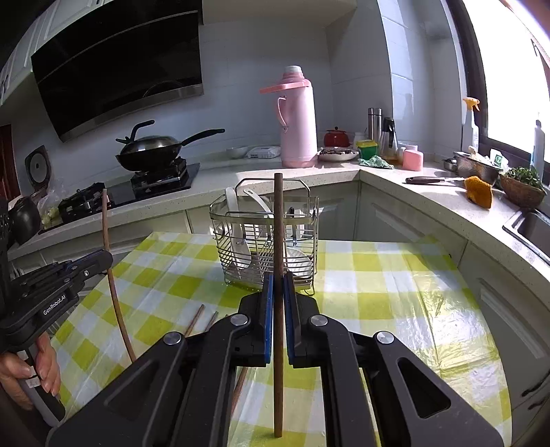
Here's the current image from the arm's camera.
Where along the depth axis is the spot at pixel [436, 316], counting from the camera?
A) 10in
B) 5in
A)
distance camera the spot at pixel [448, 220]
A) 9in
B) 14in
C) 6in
B)
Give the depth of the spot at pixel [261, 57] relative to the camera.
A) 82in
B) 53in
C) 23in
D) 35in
D)
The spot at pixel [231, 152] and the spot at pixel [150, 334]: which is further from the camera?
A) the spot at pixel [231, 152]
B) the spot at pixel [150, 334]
A)
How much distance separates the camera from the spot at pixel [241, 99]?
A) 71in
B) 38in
B)
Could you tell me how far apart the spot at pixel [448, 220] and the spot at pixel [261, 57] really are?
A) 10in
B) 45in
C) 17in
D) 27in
B)
